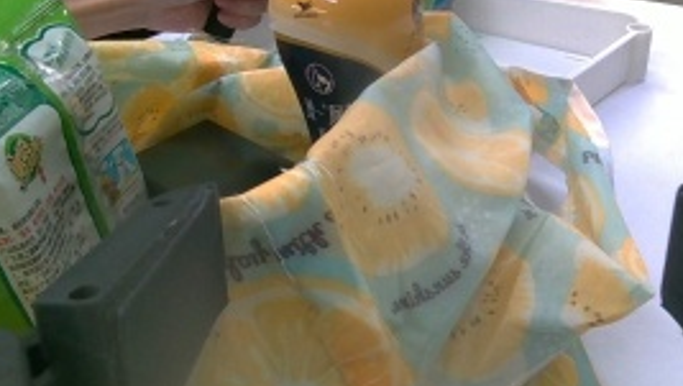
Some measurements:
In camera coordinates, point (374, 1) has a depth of 20 centimetres.
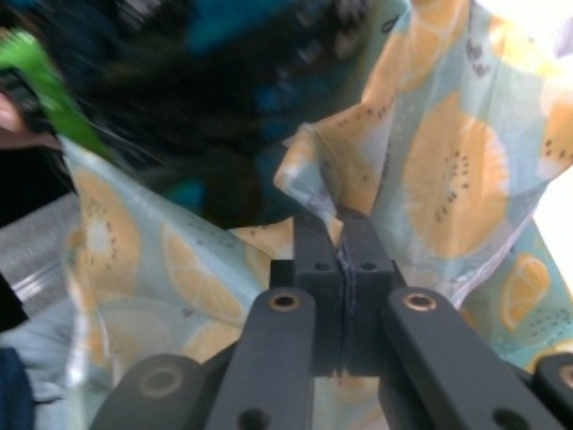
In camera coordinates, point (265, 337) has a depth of 6 centimetres.
